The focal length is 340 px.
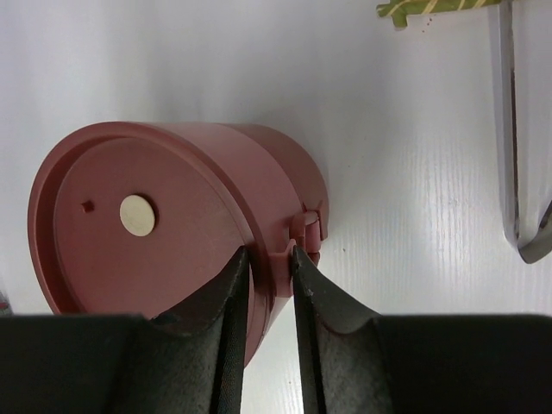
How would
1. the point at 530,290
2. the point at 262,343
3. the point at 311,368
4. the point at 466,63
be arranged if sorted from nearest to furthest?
the point at 311,368, the point at 466,63, the point at 530,290, the point at 262,343

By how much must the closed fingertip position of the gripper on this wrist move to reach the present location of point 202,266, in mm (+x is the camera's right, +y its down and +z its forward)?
(-33, 7, 14)

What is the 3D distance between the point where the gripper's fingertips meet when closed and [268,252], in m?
0.007

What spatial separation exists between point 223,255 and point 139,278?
0.182ft

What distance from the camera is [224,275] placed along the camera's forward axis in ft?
0.358

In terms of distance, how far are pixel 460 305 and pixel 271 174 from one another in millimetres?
213

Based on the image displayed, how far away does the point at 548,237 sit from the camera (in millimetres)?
239

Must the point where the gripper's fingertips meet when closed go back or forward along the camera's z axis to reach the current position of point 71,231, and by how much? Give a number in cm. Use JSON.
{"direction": "forward", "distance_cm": 3.8}

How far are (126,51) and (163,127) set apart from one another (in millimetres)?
236

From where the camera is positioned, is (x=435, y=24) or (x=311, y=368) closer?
(x=311, y=368)

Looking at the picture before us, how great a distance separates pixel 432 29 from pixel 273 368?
0.342 meters

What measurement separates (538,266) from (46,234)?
0.336m

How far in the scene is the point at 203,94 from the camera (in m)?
0.311

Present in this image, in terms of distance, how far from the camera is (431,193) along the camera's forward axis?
0.871 ft

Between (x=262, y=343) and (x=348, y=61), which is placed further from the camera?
(x=262, y=343)

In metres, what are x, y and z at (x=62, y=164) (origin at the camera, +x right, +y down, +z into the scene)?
(-0.110, -0.023, 0.174)

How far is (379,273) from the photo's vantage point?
295mm

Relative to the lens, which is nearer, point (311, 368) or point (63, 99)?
point (311, 368)

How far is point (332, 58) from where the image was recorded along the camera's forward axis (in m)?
0.266

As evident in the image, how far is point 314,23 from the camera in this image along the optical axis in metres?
0.265

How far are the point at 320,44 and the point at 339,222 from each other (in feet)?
0.482

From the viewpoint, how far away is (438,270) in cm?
27.7

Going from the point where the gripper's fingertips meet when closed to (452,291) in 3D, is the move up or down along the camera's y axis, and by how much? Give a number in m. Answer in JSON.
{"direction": "down", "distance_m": 0.048}

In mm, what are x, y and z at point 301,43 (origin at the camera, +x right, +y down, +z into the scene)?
(22, -133, 271)

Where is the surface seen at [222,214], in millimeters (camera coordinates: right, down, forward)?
(-23, 3, 151)

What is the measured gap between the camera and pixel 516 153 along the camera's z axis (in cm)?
23.9

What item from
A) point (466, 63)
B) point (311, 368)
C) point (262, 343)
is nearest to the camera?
point (311, 368)
